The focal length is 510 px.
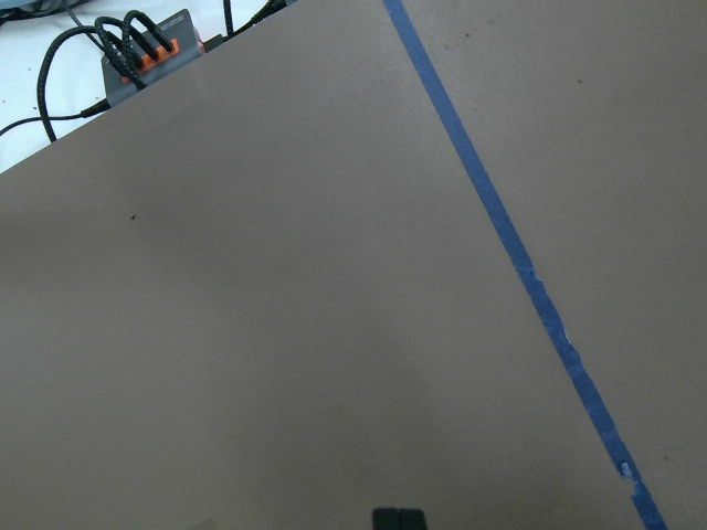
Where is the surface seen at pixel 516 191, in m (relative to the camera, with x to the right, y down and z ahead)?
(0.095, -0.042, 0.301)

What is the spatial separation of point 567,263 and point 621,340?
0.051 metres

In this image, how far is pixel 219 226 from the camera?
33.6 centimetres

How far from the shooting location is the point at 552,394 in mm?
287

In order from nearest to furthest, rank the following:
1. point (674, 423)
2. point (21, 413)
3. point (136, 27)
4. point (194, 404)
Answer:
point (674, 423) < point (194, 404) < point (21, 413) < point (136, 27)

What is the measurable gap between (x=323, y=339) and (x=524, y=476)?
13.9 cm

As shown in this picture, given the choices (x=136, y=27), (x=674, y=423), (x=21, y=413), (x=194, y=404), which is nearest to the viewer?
(x=674, y=423)

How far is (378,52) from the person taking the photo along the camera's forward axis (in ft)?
1.072

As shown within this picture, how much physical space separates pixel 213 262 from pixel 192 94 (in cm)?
11.7

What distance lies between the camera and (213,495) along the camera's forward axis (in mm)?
319

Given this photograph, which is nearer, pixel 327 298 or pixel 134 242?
pixel 327 298

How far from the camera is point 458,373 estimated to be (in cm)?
29.8

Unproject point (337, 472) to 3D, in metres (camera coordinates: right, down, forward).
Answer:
(-0.010, 0.125, 0.306)

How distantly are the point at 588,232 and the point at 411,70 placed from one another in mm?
146

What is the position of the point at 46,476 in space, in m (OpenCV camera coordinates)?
(-0.207, 0.144, 0.343)

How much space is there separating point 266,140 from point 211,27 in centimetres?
18.7

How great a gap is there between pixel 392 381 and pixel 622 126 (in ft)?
0.654

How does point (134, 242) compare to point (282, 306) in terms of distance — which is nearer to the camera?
point (282, 306)

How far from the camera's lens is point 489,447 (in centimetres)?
29.1

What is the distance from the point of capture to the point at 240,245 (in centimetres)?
33.2

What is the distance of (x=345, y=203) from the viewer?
0.321 metres

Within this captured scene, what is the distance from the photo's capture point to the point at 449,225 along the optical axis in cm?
30.7

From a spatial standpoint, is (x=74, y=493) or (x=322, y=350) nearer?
(x=322, y=350)
